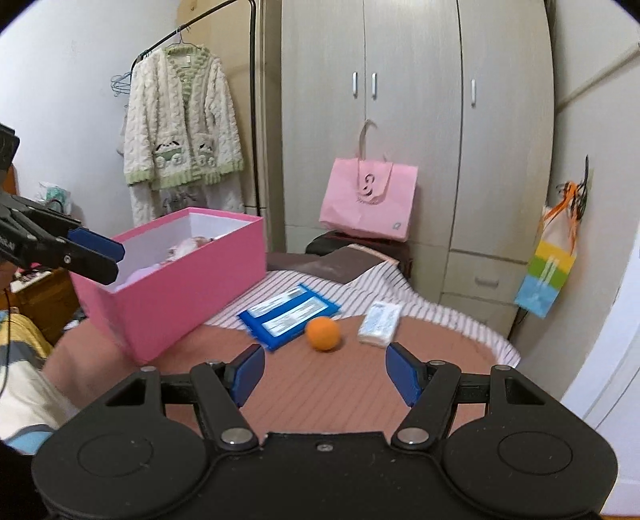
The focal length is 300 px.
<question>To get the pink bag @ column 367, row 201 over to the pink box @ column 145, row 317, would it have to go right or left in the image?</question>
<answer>left</answer>
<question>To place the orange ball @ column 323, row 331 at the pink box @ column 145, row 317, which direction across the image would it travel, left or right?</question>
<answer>left</answer>
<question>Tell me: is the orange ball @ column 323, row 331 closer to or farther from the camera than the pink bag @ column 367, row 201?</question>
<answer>closer</answer>
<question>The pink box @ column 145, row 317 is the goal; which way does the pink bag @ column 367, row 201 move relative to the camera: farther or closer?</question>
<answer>closer</answer>
